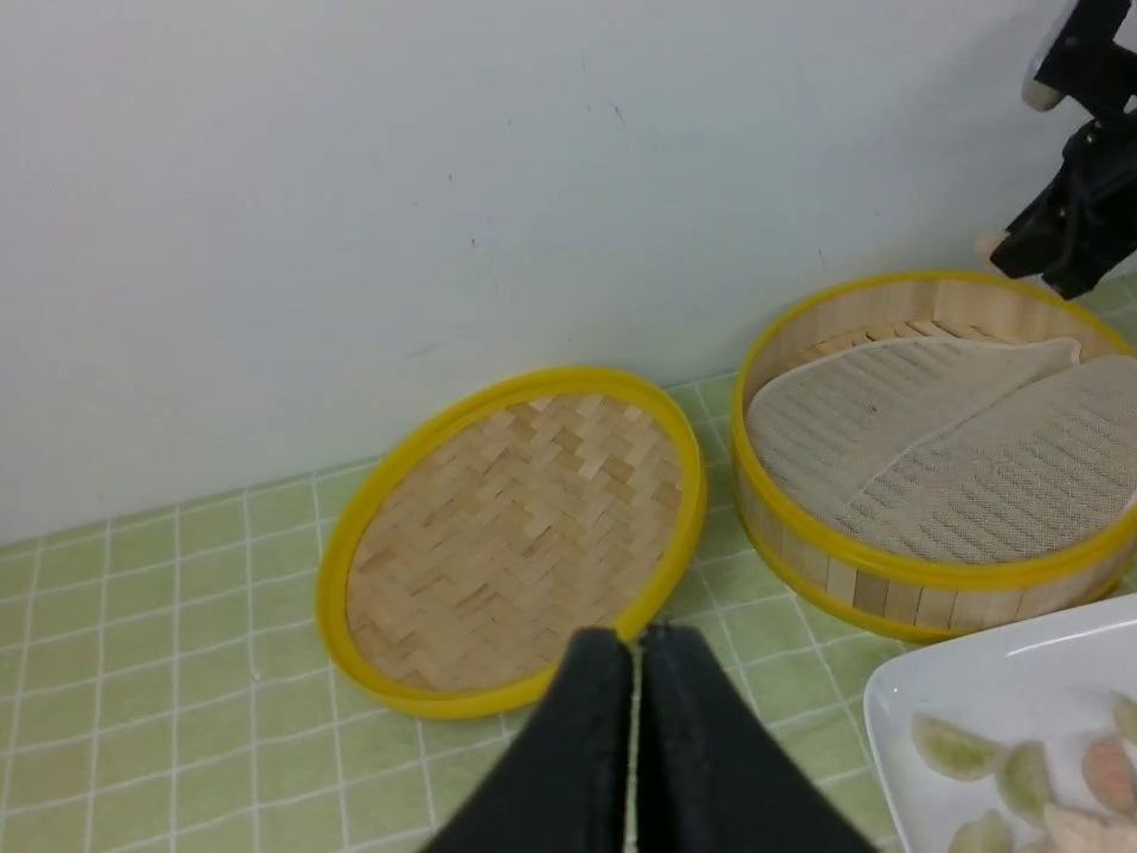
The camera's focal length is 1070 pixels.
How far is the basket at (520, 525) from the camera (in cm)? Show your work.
True span ≈ 25.3 cm
Edges: (333, 657), (690, 425)
Apparent span = sqrt((690 - 333)^2 + (657 - 425)^2) = 426 px
Depth = focal length * true span / apparent span = 1070 * 25.3 / 426 = 63.5 cm
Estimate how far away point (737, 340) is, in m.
0.78
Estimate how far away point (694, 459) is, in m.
0.63
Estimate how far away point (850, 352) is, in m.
0.74
